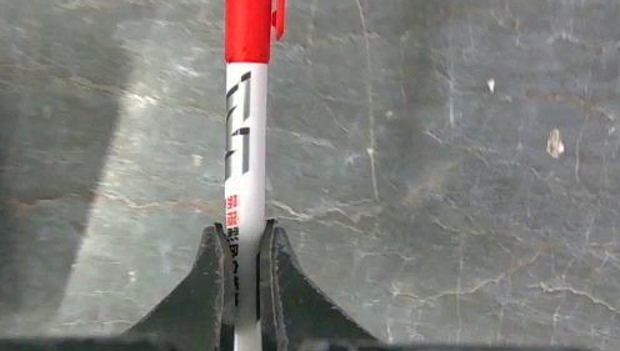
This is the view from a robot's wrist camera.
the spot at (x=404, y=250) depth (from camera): 0.230 metres.
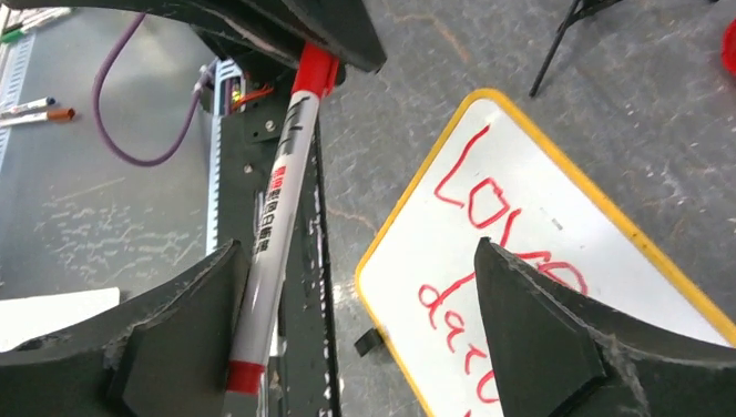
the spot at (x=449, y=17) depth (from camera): 0.517 metres.
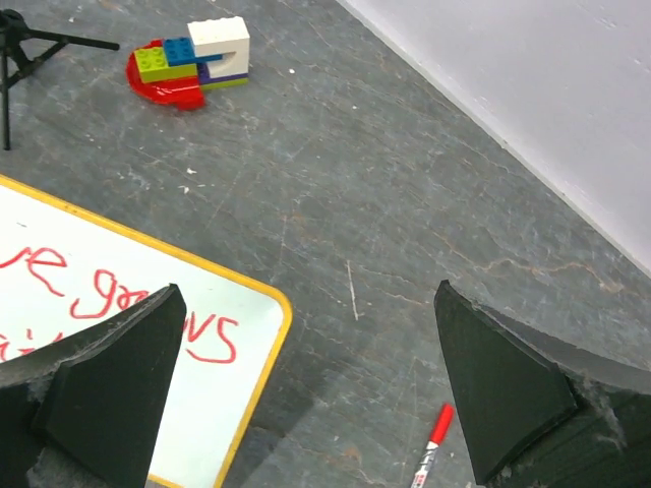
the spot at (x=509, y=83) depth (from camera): 0.581 metres.
